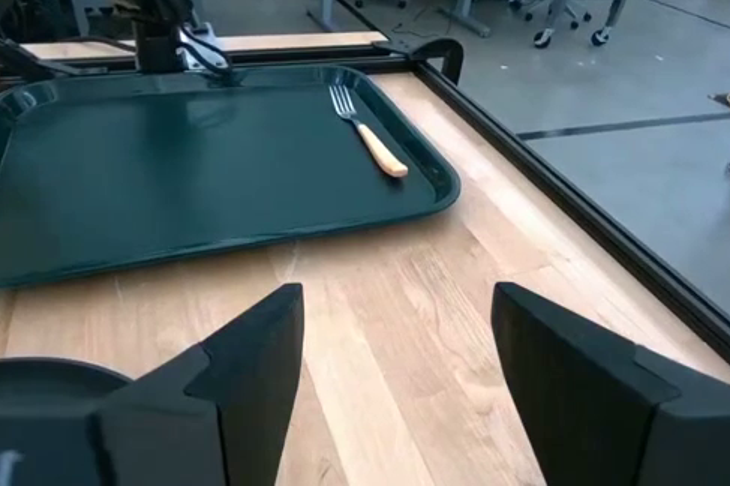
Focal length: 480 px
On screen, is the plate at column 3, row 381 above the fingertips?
No.
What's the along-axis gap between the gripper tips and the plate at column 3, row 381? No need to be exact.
About 13 cm.
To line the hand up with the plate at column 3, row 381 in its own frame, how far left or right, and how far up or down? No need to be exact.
The gripper should go 21 cm left and 13 cm down.
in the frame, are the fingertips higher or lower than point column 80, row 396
In the frame, the fingertips appear higher than point column 80, row 396.
